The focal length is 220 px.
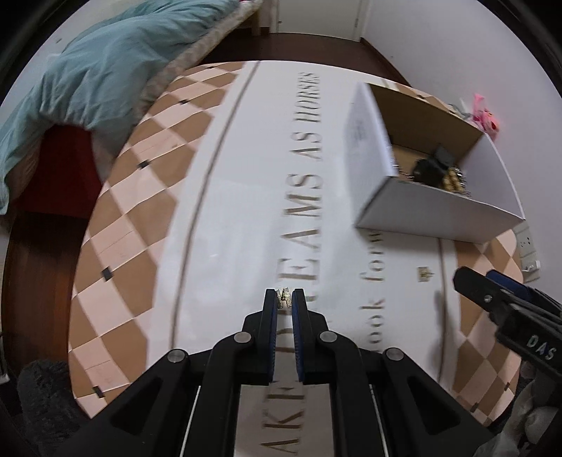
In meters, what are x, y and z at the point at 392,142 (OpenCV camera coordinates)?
(0.126, -0.111, 0.207)

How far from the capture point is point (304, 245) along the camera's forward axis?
0.16 metres

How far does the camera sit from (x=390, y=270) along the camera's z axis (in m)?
0.16

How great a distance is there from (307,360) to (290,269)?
0.306 ft

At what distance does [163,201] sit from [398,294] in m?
0.22

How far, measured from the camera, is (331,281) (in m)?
0.15

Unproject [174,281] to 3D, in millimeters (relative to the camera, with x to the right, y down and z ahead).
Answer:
(-83, 32, 149)

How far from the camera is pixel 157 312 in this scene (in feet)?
0.46

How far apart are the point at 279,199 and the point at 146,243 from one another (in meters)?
0.12

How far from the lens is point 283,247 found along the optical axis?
0.532 feet

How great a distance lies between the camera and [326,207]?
17.6cm

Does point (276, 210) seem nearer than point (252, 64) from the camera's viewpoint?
Yes

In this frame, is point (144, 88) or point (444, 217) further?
point (144, 88)

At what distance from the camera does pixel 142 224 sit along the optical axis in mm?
165

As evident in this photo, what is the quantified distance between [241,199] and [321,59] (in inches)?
64.52

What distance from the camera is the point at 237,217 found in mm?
170

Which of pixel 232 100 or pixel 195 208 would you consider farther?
pixel 232 100

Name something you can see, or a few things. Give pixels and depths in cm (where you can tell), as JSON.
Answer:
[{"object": "white lettered mat", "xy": [245, 168], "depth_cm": 18.8}, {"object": "teal blanket", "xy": [105, 70]}, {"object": "checked tablecloth", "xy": [133, 197], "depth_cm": 17.5}, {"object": "white cardboard box", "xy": [439, 207], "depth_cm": 12.0}, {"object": "small gold ring-like jewel", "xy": [285, 294]}]
